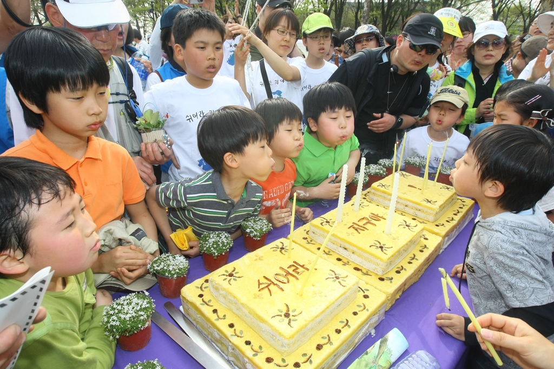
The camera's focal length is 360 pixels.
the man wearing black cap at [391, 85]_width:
1.7 ft.
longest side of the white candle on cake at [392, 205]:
0.6 ft.
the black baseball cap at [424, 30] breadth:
0.6 ft.
